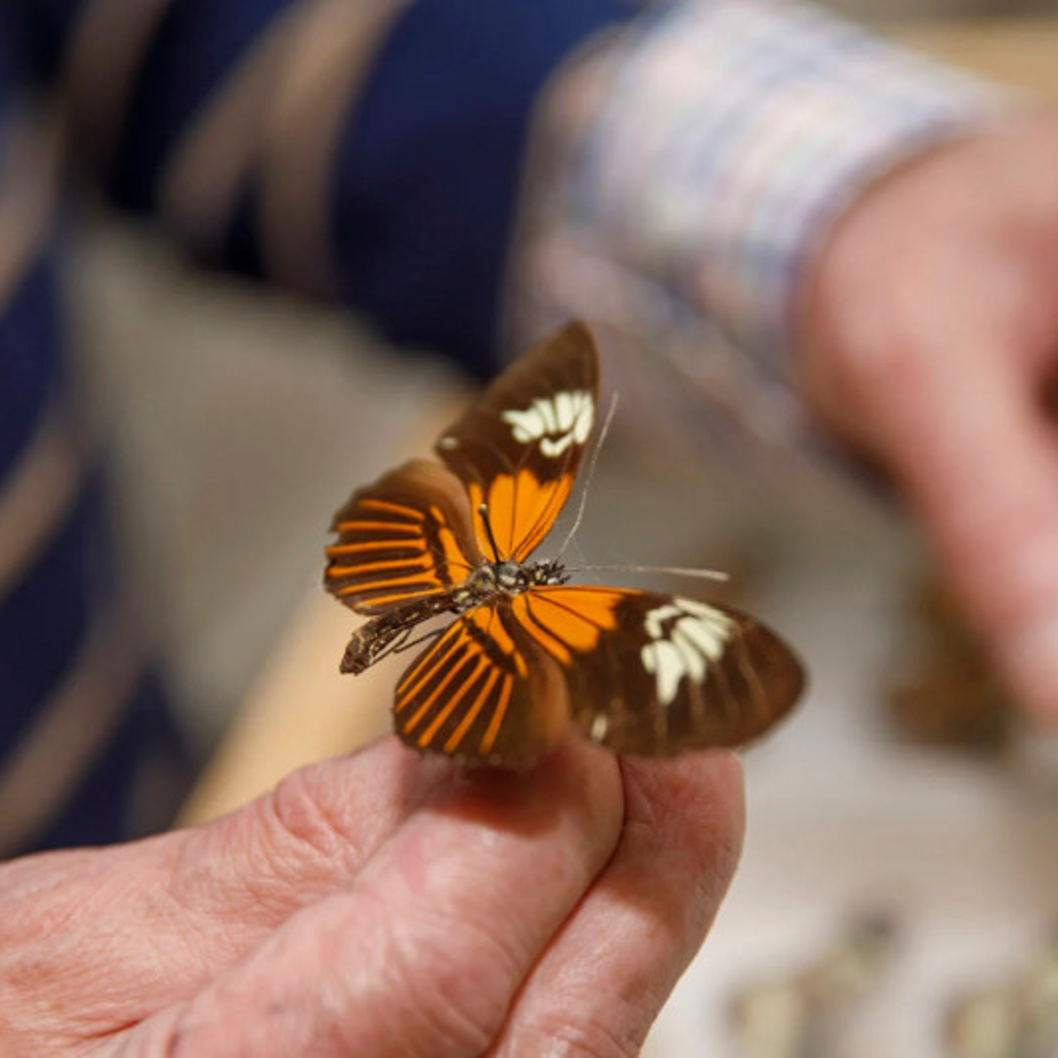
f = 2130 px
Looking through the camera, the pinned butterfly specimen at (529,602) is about 10.1 inches away.
